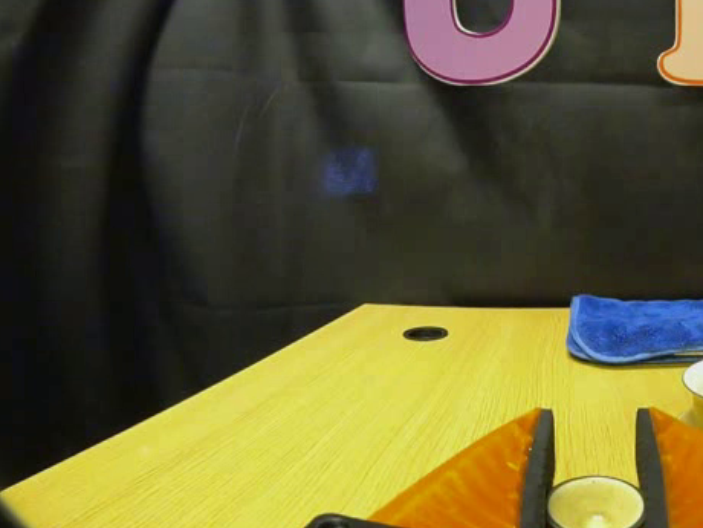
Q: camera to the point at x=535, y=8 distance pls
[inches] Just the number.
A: 17.9
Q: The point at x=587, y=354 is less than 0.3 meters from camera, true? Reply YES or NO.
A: NO
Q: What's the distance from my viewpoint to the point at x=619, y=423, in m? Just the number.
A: 0.288
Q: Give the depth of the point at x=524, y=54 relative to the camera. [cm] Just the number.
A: 49.8
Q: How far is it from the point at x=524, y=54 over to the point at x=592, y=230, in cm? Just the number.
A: 27.1
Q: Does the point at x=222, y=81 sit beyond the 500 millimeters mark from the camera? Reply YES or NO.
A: YES
